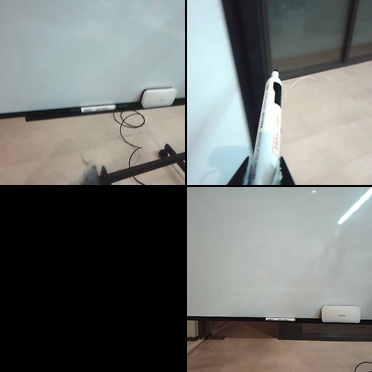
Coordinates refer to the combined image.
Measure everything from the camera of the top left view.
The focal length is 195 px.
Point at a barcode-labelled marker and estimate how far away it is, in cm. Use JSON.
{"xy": [97, 108], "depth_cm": 56.6}
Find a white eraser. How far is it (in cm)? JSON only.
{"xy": [159, 97], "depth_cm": 63.3}
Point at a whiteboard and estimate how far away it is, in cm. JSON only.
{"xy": [82, 46], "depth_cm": 46.4}
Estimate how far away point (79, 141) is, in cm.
139.8
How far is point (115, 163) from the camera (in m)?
1.286
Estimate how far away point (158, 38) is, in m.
0.544
